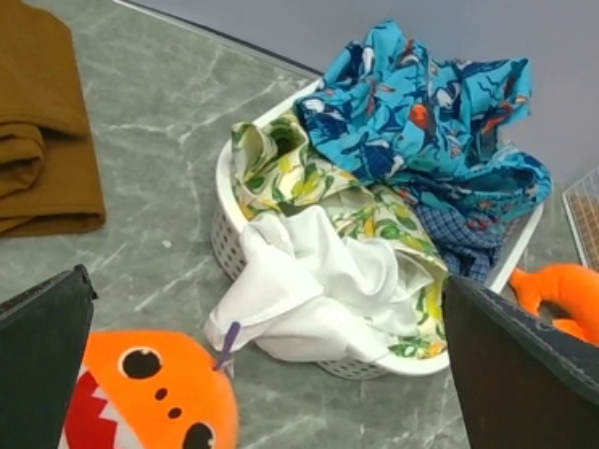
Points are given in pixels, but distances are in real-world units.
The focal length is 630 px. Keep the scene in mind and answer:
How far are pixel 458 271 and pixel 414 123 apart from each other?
0.14m

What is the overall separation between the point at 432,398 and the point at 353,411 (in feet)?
0.28

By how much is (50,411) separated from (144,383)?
22.5 cm

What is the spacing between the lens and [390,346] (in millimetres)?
452

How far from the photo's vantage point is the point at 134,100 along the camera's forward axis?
58.0 cm

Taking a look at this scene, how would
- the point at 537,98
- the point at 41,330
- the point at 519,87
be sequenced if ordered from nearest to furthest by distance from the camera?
the point at 41,330 < the point at 519,87 < the point at 537,98

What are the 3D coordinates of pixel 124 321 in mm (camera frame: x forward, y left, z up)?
(460, 128, -70)

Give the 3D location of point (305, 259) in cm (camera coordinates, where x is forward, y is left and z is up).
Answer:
(44.4, -0.4, -2.5)

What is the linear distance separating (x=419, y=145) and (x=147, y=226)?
22.9cm

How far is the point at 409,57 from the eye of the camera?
57.4cm

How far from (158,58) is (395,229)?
306mm

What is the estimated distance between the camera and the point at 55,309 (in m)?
0.13

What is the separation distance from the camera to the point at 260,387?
0.48 metres

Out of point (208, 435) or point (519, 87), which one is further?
point (519, 87)

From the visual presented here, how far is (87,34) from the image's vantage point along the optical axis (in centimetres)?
59.8

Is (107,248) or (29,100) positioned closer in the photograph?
(29,100)

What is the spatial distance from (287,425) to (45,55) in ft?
1.17

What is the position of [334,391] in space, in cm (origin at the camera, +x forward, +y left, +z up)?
(51.0, -2.8, -13.5)

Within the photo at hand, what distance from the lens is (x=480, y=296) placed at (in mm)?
125

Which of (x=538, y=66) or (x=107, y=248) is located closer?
(x=107, y=248)

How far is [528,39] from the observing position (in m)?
0.68

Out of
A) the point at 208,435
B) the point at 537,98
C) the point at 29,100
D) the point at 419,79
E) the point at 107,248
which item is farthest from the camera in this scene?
the point at 537,98

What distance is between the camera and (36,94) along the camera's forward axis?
18.21 inches
